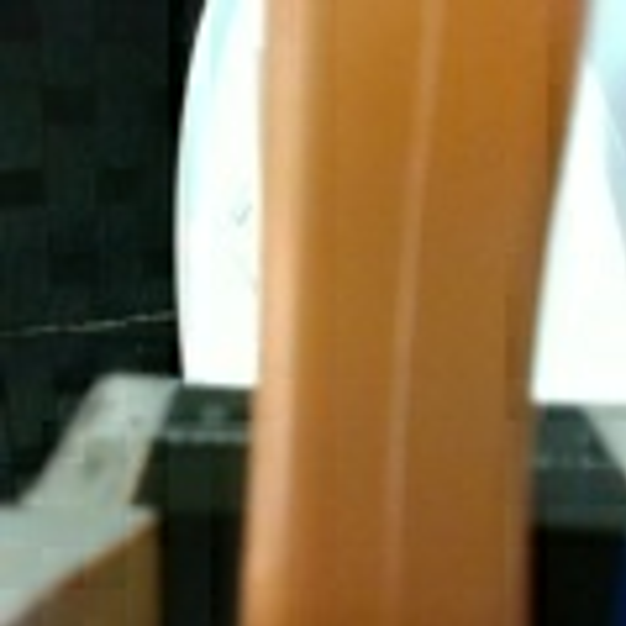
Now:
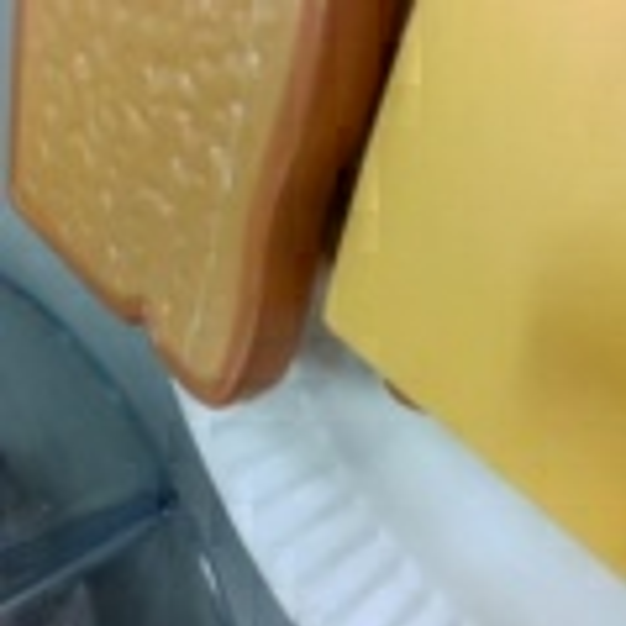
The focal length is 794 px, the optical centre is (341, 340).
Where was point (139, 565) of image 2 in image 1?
out of view
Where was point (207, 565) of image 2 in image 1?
out of view
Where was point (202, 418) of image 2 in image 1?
out of view
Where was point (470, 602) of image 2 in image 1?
out of view
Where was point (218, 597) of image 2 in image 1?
out of view
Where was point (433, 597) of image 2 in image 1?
out of view
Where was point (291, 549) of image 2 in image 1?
out of view
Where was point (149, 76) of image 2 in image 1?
out of view
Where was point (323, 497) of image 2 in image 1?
out of view
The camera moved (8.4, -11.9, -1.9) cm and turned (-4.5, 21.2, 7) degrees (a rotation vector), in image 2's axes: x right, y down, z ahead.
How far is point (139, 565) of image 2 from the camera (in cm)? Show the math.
Same point in image 1: out of view, so can't triangulate
Estimated depth ≈ 23.1 cm
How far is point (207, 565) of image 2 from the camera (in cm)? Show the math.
Same point in image 1: out of view, so can't triangulate
Estimated depth ≈ 21.3 cm
